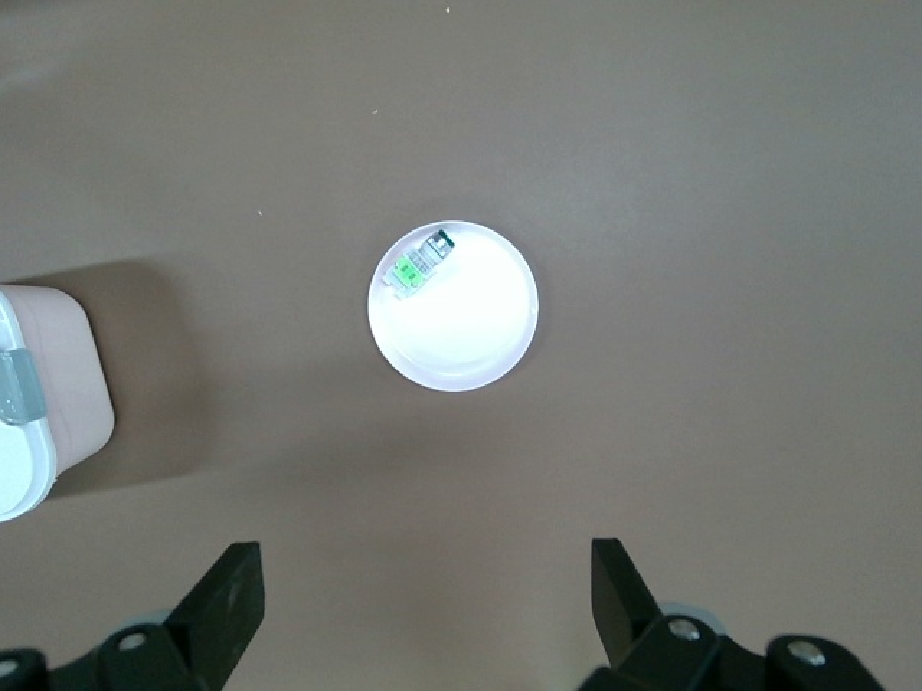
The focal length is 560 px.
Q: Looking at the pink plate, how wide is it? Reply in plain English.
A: Best guess: 7.4 in.
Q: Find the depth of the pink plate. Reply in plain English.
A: It's roughly 24.5 in from the lens.
